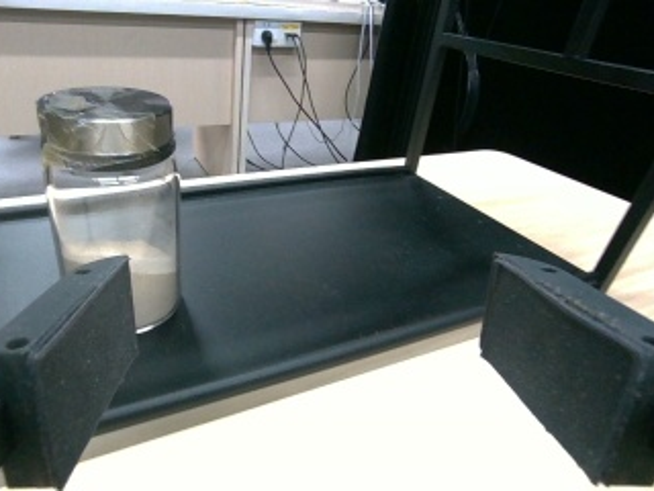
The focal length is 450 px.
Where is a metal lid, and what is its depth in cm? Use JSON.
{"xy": [107, 123], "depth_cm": 16.4}
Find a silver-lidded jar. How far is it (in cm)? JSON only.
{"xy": [113, 189], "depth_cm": 17.8}
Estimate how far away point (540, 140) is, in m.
1.170
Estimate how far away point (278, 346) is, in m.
0.223
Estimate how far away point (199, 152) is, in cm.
210.6
